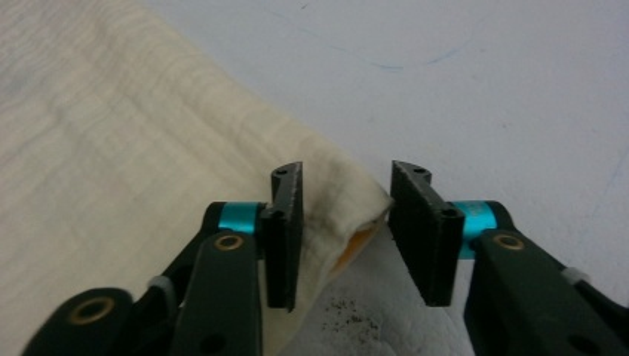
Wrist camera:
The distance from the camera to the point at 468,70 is 0.14 m.
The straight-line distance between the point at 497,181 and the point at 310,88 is 0.08 m.
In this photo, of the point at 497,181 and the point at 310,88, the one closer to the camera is the point at 497,181.
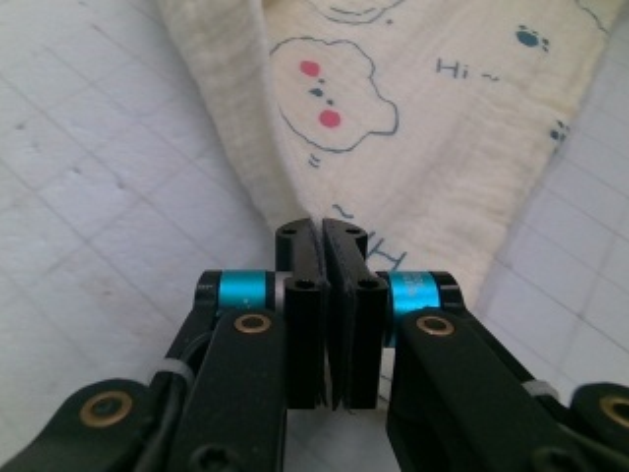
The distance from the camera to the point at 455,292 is 0.08 m.
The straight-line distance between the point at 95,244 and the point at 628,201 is 0.18 m.
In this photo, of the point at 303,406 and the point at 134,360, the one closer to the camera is the point at 303,406.
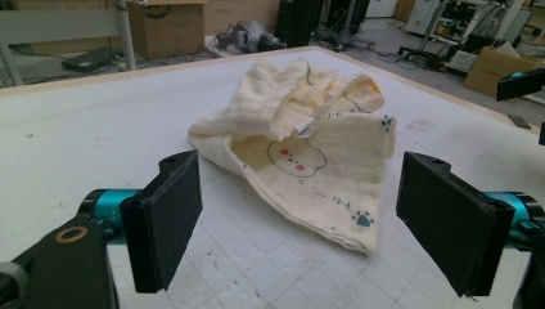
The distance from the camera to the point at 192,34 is 2.36 m.
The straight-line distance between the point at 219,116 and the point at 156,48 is 2.31 m.
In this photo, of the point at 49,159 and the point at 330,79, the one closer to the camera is the point at 49,159.
